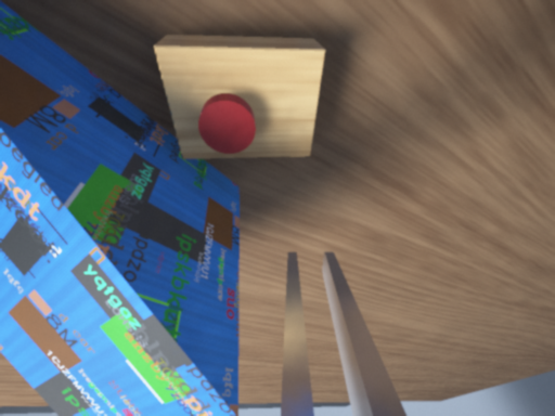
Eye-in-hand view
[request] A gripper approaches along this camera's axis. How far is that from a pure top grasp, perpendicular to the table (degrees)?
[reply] 44
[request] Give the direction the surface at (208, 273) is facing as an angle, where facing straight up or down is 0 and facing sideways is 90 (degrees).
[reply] 90
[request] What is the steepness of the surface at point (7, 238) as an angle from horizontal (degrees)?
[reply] 33
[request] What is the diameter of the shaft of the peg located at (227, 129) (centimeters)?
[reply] 2.3
